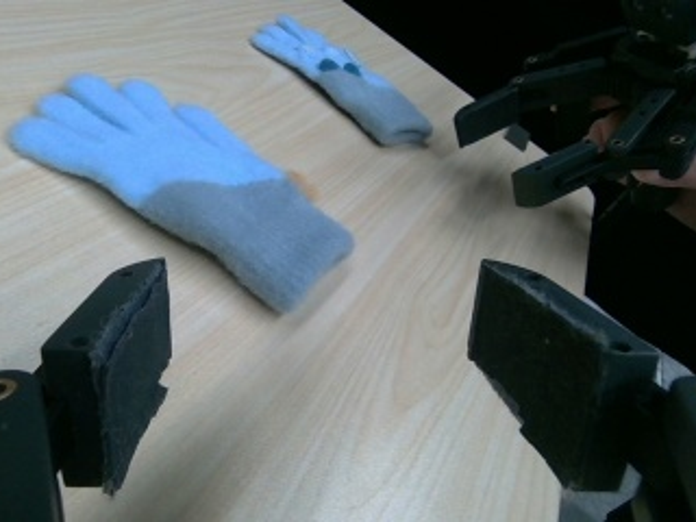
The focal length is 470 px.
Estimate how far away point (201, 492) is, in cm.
12.4
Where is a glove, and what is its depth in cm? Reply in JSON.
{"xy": [157, 151], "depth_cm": 18.6}
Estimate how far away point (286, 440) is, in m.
0.144
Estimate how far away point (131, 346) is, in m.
0.077
